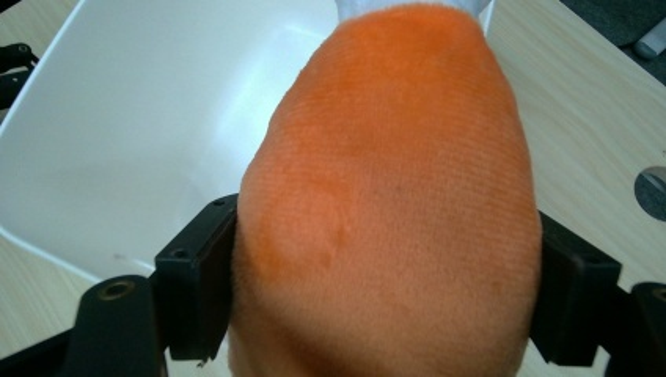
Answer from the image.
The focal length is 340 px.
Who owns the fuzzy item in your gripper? Can't tell from the photo.
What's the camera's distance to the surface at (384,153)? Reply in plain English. The surface at (384,153) appears at a camera distance of 6.9 cm.
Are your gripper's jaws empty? No, they're holding something.
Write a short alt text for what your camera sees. A black gripper holds a fuzzy orange item near a white bin on a light wood-grain table.
